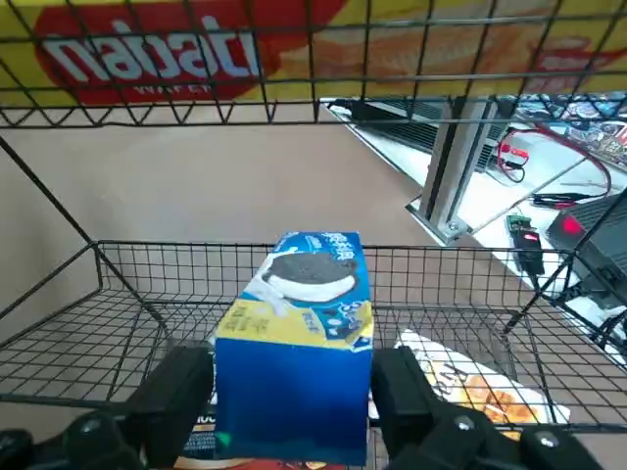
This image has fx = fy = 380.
camera range to the point at 317,385 = 13.2 cm
viewer distance to the yellow box at 344,54 = 9.0 cm
range to the point at 144,197 = 58.4 cm
closer to camera (the point at 97,28 vs the point at 73,202) = the point at 97,28
Euclidean distance the yellow box at 344,54 to the point at 234,323 = 10.1 cm
deeper object, the point at 234,323 vs the point at 471,220 = the point at 471,220
dist the point at 162,409 to the point at 73,202 = 59.9 cm
3D distance between the point at 471,220 and the point at 97,28 = 51.5 cm
